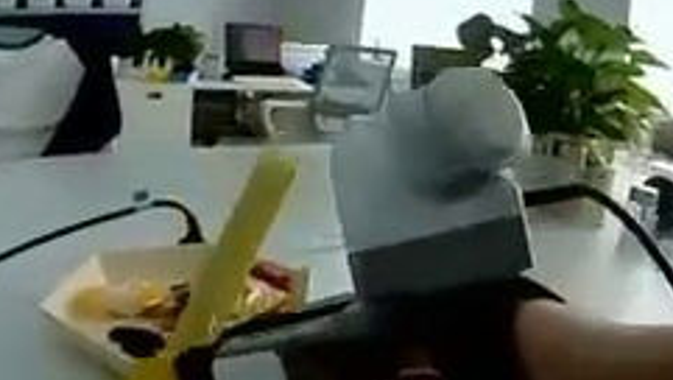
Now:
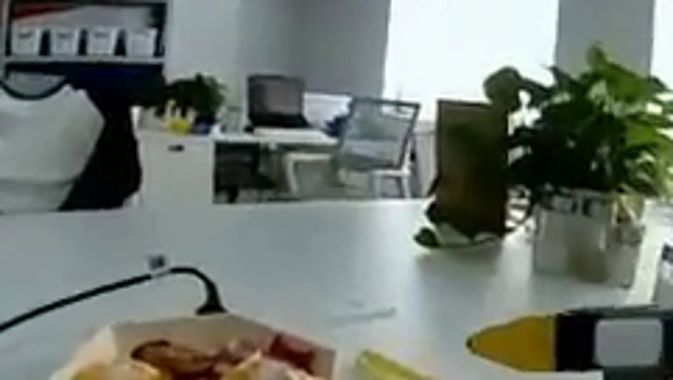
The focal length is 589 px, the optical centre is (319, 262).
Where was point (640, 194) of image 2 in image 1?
[610, 139]
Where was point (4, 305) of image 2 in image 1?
out of view
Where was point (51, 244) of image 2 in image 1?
[36, 185]
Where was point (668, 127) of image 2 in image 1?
[638, 75]
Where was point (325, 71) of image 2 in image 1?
[303, 20]
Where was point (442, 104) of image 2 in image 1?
[417, 51]
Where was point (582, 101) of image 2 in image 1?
[552, 49]
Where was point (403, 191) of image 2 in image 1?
hidden
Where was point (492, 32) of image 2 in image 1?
out of view
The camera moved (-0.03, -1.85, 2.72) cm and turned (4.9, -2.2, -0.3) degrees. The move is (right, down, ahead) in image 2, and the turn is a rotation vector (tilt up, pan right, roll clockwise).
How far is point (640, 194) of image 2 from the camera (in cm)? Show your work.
Match in image 1: (610, 139)
Lens distortion: too large to triangulate
Estimated depth ~ 83.5 cm
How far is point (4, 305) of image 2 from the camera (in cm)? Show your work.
Match in image 1: out of view, so can't triangulate
Estimated depth ~ 56.6 cm
